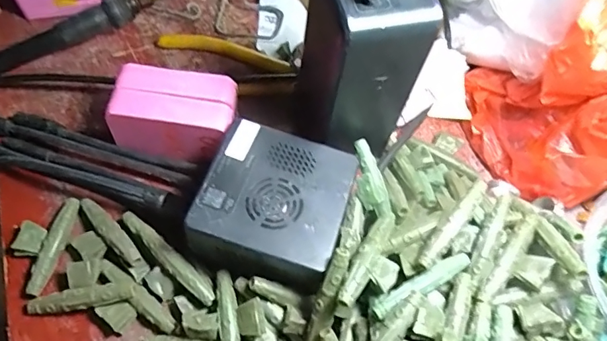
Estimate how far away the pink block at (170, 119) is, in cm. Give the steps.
Edge pixels: (108, 102), (232, 122)
Real size ≈ 7.8 cm
Size in pixels = √((232 - 108)² + (122 - 102)²) = 126 px
Focal length ≈ 470 px
Depth = focal length × real size / size in pixels = 470 × 7.8 / 126 = 29.1 cm
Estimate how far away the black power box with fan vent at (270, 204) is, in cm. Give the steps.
Edge pixels: (200, 184), (339, 229)
Real size ≈ 8.0 cm
Size in pixels = √((339 - 200)² + (229 - 184)²) = 146 px
Depth = focal length × real size / size in pixels = 470 × 8.0 / 146 = 25.8 cm
